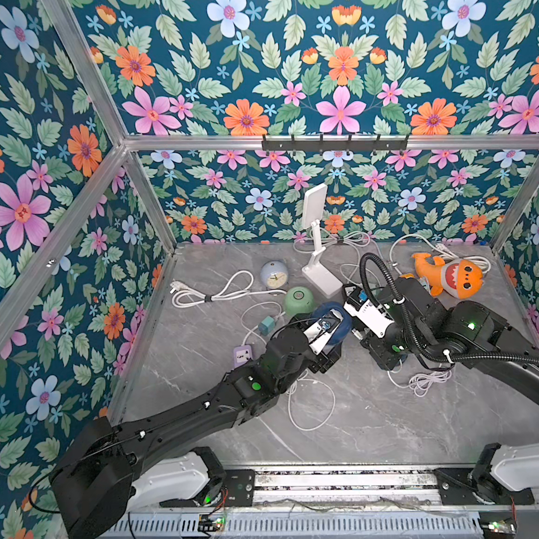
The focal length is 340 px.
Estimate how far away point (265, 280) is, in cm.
105.0
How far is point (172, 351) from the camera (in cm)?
97.0
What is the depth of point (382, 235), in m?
1.241
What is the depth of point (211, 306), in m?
1.068
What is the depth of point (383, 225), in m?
1.205
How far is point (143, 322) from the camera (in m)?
1.083
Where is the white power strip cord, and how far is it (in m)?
(443, 250), 1.179 m
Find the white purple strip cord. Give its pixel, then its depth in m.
(239, 284), 1.116 m
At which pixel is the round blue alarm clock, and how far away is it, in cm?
(274, 274), 104.3 cm
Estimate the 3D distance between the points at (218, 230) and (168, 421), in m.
0.840
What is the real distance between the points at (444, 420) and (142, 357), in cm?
83.8
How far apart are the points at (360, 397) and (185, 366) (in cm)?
48.4
